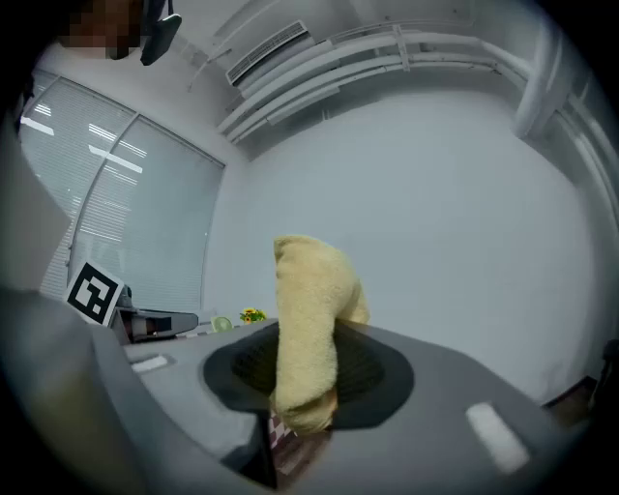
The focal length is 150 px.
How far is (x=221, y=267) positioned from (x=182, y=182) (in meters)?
0.883

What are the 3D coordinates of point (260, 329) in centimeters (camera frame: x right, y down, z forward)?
(-3.2, 5.4, 8.4)

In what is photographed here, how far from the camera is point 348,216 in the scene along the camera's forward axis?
0.865m

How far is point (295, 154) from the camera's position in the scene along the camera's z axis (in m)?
1.253

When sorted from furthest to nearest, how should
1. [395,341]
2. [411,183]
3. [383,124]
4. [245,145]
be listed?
[245,145], [383,124], [411,183], [395,341]

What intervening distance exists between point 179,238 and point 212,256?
0.335m

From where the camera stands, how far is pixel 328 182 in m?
0.994

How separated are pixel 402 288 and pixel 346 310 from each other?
696mm

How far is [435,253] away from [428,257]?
0.135 ft

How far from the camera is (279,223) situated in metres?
1.133

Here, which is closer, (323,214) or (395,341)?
(395,341)

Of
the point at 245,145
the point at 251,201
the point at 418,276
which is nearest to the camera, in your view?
the point at 418,276

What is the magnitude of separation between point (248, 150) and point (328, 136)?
121.6 cm

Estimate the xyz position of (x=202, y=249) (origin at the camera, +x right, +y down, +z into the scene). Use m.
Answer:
(-0.975, 0.036, 1.142)

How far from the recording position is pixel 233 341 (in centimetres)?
6.2

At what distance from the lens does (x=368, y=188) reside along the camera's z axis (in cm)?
84.2

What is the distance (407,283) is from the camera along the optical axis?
632 millimetres

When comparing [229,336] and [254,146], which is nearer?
[229,336]

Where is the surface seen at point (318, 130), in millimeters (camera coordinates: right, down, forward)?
(78, -1120, 1191)

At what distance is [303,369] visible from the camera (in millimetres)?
77

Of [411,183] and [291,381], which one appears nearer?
[291,381]

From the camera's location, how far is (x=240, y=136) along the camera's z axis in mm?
1417

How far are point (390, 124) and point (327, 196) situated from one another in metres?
0.792
